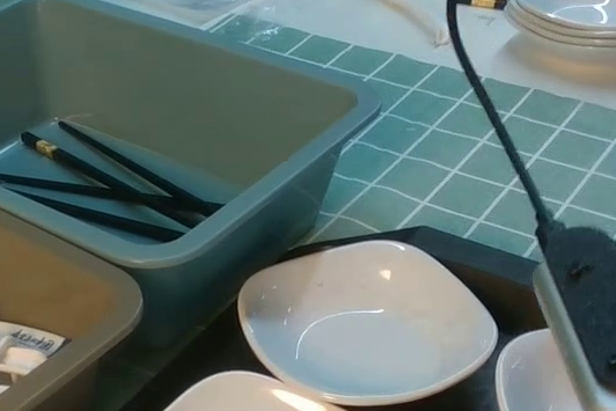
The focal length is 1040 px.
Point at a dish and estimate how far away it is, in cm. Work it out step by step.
Location: (371, 331)
Opposite edges: (256, 355), (475, 297)
Size in pixels = sqrt((475 - 256)**2 + (355 - 297)**2) = 227 px
True size ~ 12.6 cm
Distance from the camera = focal length * true size / size in pixels = 1040 * 12.6 / 227 = 57.7 cm
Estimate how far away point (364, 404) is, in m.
0.508
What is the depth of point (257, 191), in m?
0.554
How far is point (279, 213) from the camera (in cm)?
59.9
